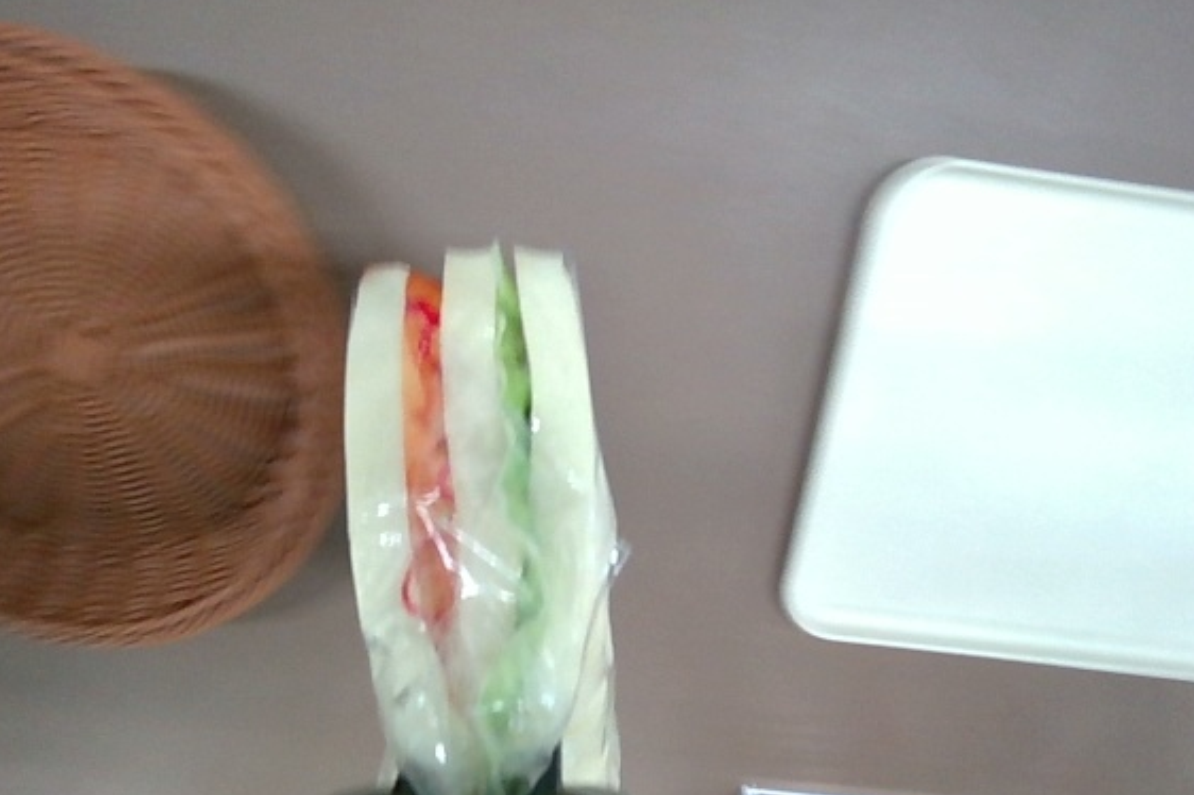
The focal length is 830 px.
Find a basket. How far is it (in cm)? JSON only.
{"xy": [77, 383], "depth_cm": 42.3}
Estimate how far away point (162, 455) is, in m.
0.438
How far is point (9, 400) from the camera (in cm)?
42.6
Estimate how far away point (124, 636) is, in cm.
43.2
